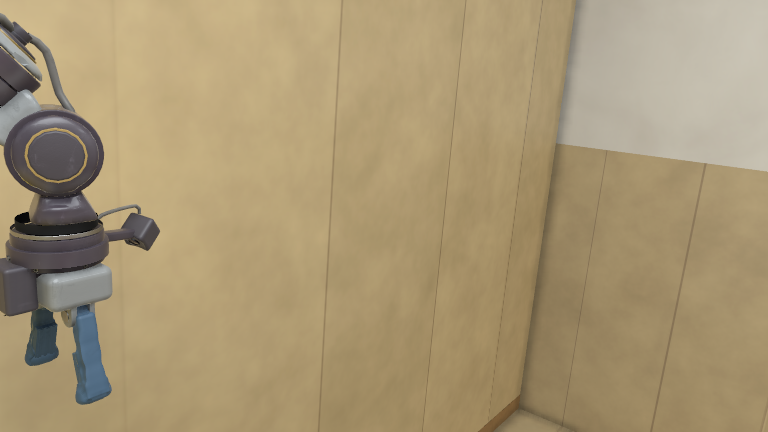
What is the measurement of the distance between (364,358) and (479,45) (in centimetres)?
84.6

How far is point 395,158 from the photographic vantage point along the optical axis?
4.393ft

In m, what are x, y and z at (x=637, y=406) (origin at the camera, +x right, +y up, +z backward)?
(0.880, -0.661, -2.050)

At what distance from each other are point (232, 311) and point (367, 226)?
0.38 meters

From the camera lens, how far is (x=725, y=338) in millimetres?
1852

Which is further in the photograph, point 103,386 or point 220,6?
point 220,6

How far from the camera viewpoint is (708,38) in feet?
5.79

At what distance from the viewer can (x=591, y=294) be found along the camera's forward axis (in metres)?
2.09

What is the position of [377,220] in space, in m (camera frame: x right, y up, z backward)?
(-0.015, -0.010, -1.332)

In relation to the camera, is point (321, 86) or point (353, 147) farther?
point (353, 147)

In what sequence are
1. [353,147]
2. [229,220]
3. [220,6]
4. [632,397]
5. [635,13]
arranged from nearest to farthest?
[220,6] → [229,220] → [353,147] → [635,13] → [632,397]

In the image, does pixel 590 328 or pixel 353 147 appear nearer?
pixel 353 147

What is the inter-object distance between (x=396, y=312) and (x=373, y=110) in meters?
0.52

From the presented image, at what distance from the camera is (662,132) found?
1878mm

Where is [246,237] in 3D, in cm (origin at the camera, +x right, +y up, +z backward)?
(-24.0, -3.8, -103.2)

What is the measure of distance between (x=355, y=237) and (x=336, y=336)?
0.22 m

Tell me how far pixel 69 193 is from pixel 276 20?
2.108 ft

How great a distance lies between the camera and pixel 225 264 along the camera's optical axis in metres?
1.01

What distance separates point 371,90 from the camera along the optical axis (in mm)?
1223

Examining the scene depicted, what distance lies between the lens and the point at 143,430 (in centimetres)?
94.1

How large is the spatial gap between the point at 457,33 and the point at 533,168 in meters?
0.69

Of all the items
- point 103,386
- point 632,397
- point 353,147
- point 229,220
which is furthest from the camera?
point 632,397

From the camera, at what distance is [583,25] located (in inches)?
77.91
